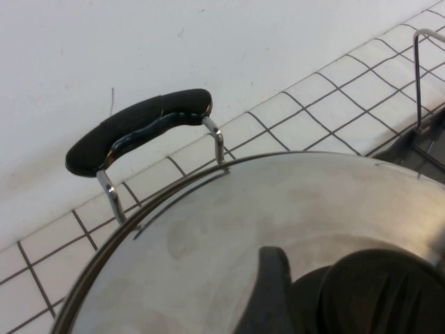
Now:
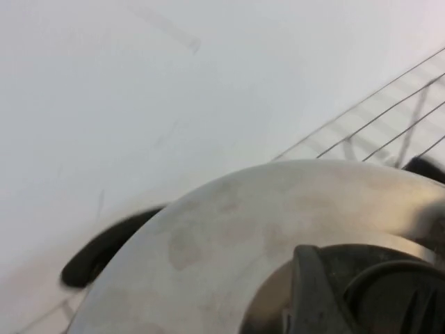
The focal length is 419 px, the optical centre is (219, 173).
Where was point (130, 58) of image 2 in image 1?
out of view
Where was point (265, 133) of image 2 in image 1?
[308, 31]
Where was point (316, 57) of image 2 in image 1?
out of view
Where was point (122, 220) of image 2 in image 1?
[139, 106]
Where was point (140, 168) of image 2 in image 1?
[160, 59]
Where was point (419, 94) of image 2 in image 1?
out of view
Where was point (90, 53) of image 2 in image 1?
out of view
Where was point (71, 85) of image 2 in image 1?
out of view
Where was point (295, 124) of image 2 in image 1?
[342, 24]
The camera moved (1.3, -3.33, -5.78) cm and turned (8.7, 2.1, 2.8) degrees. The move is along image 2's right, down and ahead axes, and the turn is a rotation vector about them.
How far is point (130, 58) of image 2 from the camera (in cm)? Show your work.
Match in image 1: out of view, so can't triangulate
Depth by eye ~ 34.7 cm
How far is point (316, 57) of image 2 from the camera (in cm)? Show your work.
Match in image 1: out of view, so can't triangulate
Depth by eye ~ 50.1 cm
